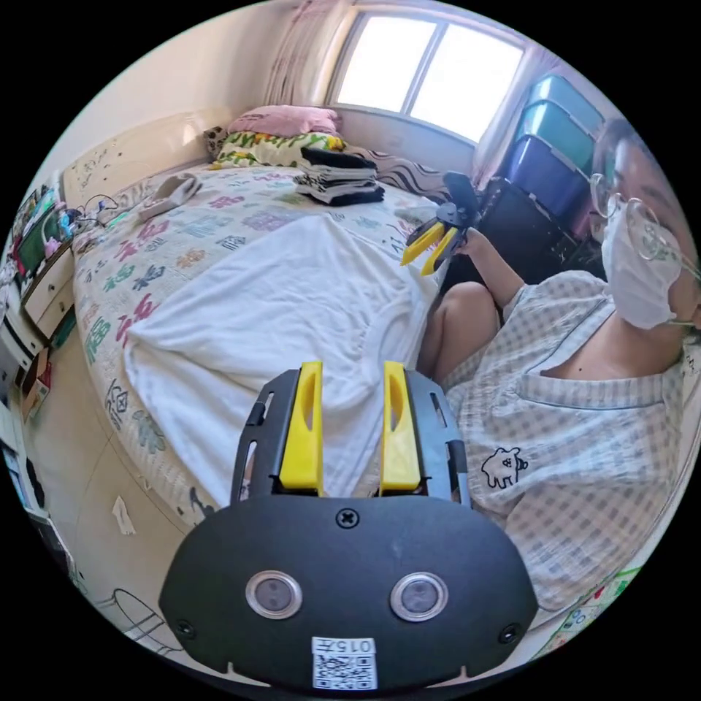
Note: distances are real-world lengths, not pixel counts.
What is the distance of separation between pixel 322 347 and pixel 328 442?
12.6cm

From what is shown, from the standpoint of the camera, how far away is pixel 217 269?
1.090 ft

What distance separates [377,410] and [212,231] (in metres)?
0.574

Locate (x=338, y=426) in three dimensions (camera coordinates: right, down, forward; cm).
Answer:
(-1.8, 7.9, 22.5)

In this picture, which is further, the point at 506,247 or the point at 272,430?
the point at 506,247

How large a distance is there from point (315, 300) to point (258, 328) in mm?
104

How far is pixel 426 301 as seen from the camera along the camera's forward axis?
0.416m

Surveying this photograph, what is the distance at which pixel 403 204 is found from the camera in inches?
31.67

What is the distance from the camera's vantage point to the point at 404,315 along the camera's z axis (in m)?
0.359

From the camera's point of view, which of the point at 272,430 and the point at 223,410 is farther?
the point at 223,410

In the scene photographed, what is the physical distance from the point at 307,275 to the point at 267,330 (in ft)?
0.480

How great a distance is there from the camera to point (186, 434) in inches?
6.63

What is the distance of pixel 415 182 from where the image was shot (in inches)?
39.66

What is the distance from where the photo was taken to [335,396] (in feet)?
0.797

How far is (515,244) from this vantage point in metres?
0.785

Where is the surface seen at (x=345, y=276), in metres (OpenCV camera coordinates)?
(-0.017, -0.156, 0.379)

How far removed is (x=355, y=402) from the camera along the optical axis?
0.246m

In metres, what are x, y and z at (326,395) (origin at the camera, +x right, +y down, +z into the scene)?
(-0.032, 0.046, 0.241)

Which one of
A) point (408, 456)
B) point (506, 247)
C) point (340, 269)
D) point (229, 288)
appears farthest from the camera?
point (506, 247)

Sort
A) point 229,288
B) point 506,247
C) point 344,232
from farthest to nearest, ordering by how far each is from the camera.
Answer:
1. point 506,247
2. point 344,232
3. point 229,288

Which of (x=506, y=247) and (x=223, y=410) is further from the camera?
(x=506, y=247)

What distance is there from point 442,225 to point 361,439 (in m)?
0.383

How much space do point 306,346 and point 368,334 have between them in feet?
0.308
